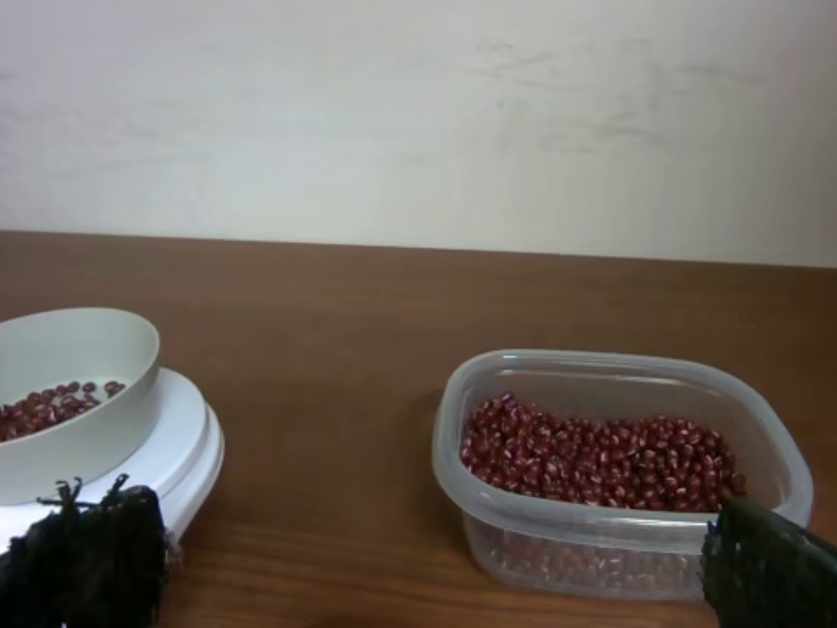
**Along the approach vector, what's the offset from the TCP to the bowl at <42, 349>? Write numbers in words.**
Twenty-one centimetres

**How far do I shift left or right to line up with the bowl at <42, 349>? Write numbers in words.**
Left twenty-three centimetres

